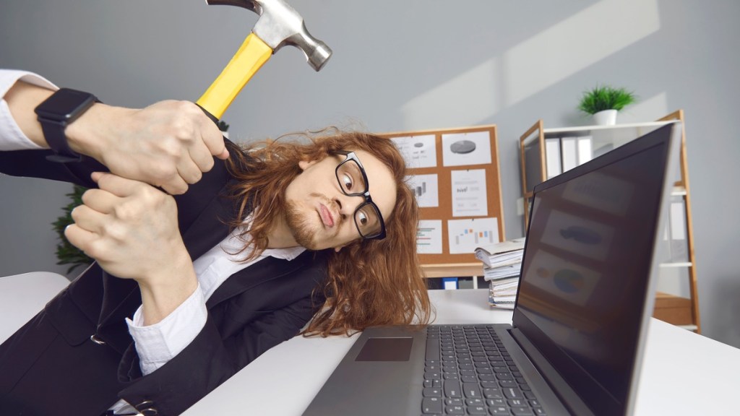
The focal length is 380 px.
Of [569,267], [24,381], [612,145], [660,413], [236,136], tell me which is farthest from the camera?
[236,136]

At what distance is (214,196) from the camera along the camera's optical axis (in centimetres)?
100

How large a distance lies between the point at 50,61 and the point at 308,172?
3090 mm

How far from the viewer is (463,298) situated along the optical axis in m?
1.27

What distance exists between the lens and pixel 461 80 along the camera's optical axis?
2551mm

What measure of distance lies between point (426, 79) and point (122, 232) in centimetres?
237

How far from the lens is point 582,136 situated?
2.10 metres

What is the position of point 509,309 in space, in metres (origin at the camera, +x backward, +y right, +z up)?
(-1.07, 0.39, -0.28)

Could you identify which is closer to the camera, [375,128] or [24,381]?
[24,381]

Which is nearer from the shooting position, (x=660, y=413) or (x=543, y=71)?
(x=660, y=413)

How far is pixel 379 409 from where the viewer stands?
47 centimetres

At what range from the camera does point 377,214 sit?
113cm

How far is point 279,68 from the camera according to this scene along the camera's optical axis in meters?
2.71

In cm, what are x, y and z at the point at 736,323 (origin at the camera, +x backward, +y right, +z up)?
(-228, 218, -69)

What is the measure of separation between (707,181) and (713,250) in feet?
1.36

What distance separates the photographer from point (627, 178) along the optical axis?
43 centimetres

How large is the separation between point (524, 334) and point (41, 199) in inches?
140

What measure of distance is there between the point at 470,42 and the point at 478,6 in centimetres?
24

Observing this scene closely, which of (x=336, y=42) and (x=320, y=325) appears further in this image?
(x=336, y=42)

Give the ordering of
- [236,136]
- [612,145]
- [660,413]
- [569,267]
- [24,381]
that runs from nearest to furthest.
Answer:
[660,413] < [569,267] < [24,381] < [612,145] < [236,136]

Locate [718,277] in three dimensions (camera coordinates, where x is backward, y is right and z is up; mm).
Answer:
(-2305, 2098, -420)

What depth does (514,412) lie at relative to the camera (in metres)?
0.44

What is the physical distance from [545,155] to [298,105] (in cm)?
164
